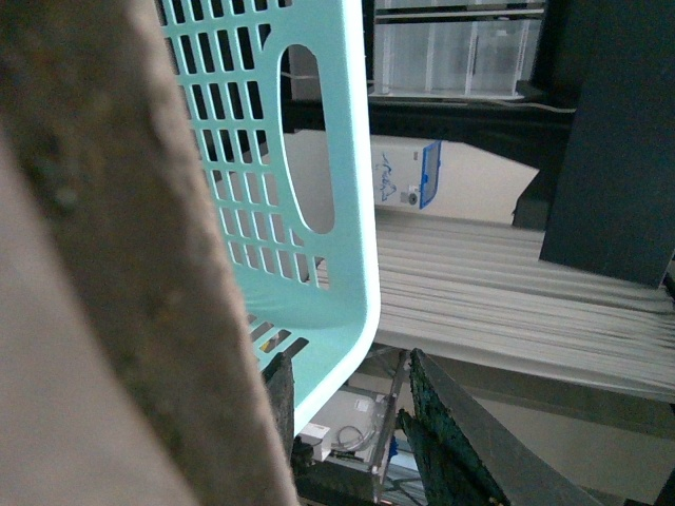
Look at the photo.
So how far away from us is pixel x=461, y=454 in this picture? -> 2.7 inches
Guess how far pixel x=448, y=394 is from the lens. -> 3.1 inches
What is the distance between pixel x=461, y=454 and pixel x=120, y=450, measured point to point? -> 2.0 inches
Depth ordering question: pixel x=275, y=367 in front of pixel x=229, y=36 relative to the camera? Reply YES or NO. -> YES
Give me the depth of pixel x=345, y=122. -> 8.6 inches
